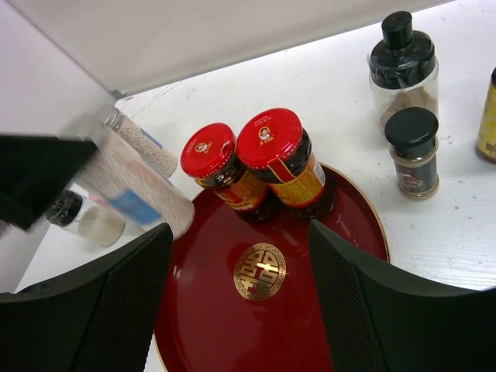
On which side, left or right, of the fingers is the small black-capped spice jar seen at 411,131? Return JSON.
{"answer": "right"}
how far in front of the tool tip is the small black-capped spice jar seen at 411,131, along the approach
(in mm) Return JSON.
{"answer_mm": 114}
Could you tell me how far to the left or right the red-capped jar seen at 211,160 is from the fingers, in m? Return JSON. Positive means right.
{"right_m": -0.031}
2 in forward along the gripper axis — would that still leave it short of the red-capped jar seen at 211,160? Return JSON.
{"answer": true}
